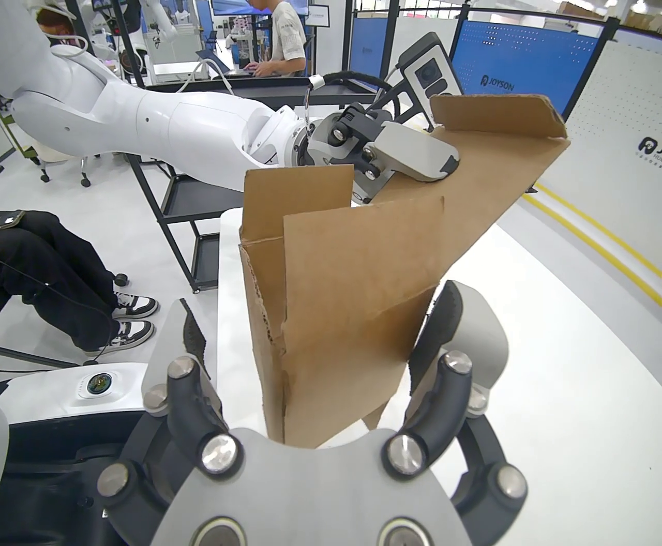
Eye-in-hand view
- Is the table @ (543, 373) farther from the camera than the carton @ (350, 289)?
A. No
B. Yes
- B.
